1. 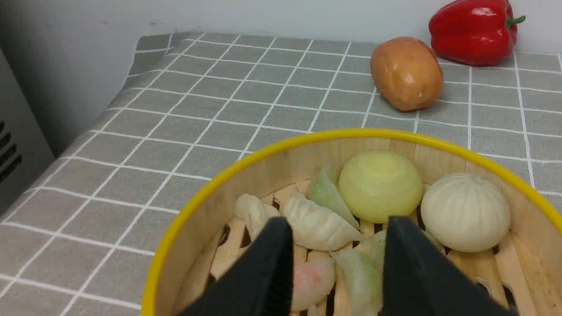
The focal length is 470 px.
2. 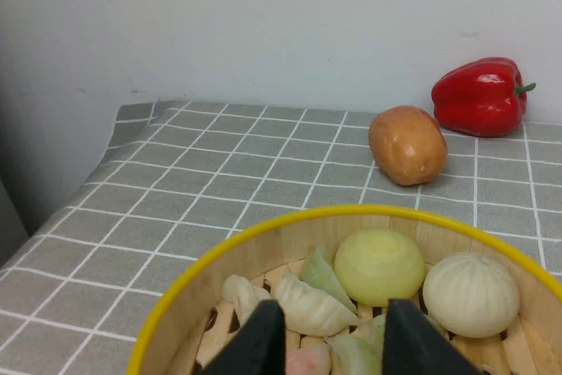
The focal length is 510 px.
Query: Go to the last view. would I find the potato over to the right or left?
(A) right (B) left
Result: A
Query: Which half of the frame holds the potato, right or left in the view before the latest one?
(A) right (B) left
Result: A
